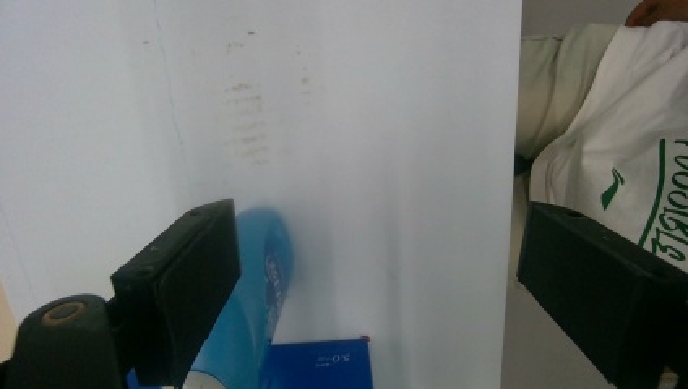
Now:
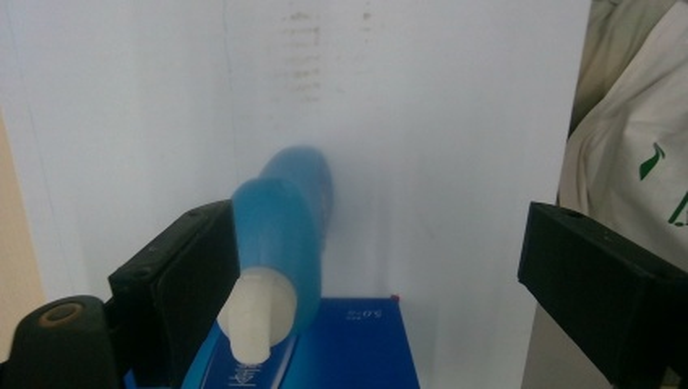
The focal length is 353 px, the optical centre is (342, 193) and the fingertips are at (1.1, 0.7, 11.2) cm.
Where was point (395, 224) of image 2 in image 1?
[355, 271]
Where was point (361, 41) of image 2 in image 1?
[302, 103]
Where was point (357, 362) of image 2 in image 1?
out of view
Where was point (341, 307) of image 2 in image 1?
[309, 353]
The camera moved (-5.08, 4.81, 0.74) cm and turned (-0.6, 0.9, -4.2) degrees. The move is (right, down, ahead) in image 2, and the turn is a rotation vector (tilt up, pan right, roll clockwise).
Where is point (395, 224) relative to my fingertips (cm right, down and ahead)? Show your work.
Match in image 1: (355, 271)
Lens distortion: small
With the camera's turn undone = (355, 271) rotated by (0.6, -0.9, 4.2) degrees = (344, 268)
Shift in x = 344 − 395 = -51 px
Pixels from centre = 344 − 342 = 2 px
Depth = (focal length × move right − pixels from centre × move ahead) / shift = (353 × (-5.08) − 2 × 0.74) / (-51) = (-1793.24 − 1.48) / (-51) = -1794.72 / (-51) = 35.2 cm
Right of the camera = (x − centre x) × depth / focal length = (395 − 342) × 35.2 / 353 = 5.3 cm
Down from the camera = (y − centre y) × depth / focal length = (224 − 193) × 35.2 / 353 = 3.1 cm
From the fingertips = (right, down, depth) − fingertips = (5.3, 3.1, 35.2) − (1.1, 0.7, 11.2) = (4.2, 2.4, 24.0) cm
Between the fingers? no
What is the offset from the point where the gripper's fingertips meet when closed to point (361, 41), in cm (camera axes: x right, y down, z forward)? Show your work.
Match in image 1: (302, 103)
Lens distortion: small
With the camera's turn undone = (302, 103) rotated by (0.6, -0.9, 4.2) degrees = (303, 96)
Shift in x = 303 − 361 = -58 px
Pixels from centre = 303 − 342 = -39 px
Depth = (focal length × move right − pixels from centre × move ahead) / shift = (353 × (-5.08) − (-39) × 0.74) / (-58) = (-1793.24 − (-28.86)) / (-58) = -1764.38 / (-58) = 30.4 cm
Right of the camera ≈ 1.6 cm
Down from the camera ≈ -13.2 cm
From the fingertips = (right, down, depth) − fingertips = (1.6, -13.2, 30.4) − (1.1, 0.7, 11.2) = (0.5, -13.9, 19.2) cm
Between the fingers? no
